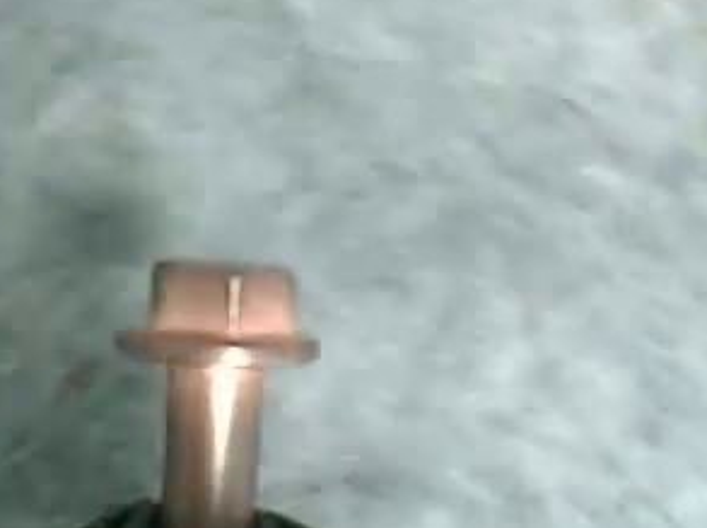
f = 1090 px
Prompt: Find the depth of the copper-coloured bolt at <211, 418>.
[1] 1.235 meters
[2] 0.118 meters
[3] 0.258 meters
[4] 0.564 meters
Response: 2

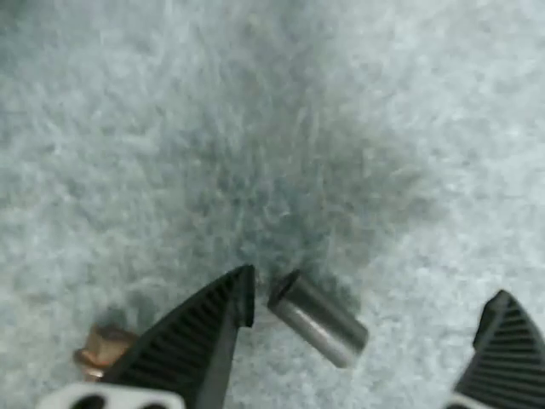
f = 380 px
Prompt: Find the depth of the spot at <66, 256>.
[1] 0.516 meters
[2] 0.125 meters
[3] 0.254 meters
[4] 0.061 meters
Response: 2

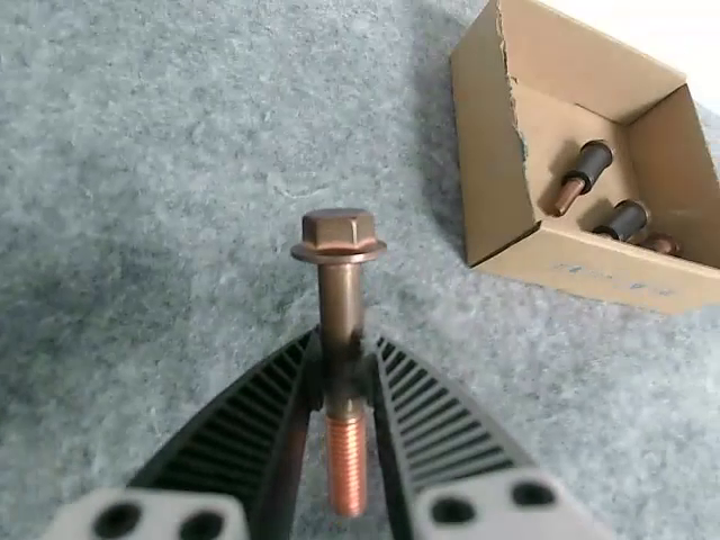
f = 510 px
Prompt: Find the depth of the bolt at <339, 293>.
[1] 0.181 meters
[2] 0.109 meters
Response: 2

